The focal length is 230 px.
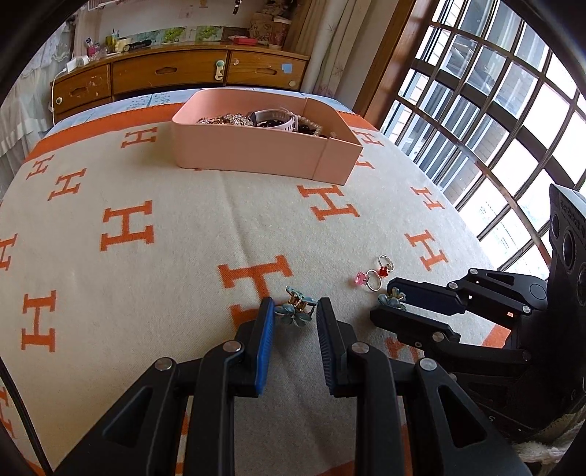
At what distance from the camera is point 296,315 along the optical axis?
0.12 metres

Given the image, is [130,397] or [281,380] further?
[281,380]

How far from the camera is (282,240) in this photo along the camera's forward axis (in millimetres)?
162

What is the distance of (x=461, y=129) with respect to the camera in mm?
473

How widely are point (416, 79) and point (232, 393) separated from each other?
104.6 cm

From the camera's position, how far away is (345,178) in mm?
218

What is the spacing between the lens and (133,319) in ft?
0.34

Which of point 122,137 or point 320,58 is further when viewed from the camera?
point 320,58

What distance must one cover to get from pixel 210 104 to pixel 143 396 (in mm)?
304

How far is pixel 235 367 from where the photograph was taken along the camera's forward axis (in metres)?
0.07

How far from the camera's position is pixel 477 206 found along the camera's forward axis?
48.4 centimetres

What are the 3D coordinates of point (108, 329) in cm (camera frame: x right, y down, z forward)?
(-10.7, 4.7, 9.3)

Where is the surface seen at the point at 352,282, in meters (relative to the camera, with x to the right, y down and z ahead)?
(0.044, 0.024, 0.156)

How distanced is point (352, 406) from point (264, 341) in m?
0.07

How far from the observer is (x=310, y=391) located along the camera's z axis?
0.11 meters

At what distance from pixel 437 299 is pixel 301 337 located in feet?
0.31

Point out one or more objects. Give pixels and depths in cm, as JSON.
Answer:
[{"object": "H-patterned blanket", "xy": [147, 190], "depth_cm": 15.9}, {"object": "small blue flower clip", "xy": [296, 310], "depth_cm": 12.5}]
